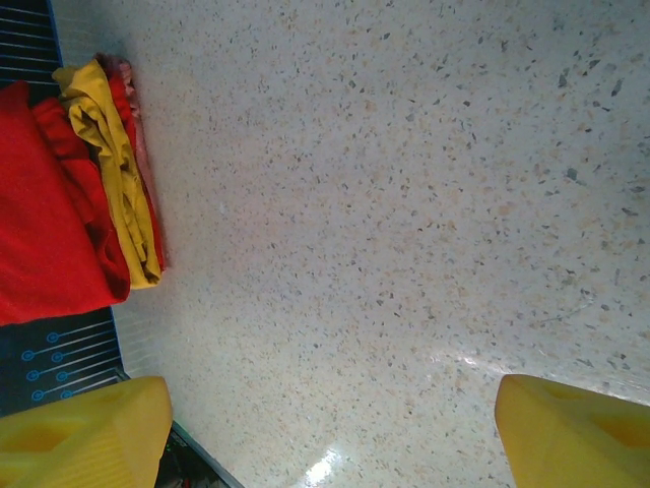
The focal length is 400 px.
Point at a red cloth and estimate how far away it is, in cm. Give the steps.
Pixel: (55, 268)
Opposite edges: (64, 119), (64, 314)
Apparent size = 314 - 119 = 195 px
Real size: about 19.0 cm
Depth = focal length * real size / apparent size = 400 * 19.0 / 195 = 39.0 cm
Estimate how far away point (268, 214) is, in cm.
27.6
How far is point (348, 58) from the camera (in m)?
0.198
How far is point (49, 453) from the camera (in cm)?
6.0
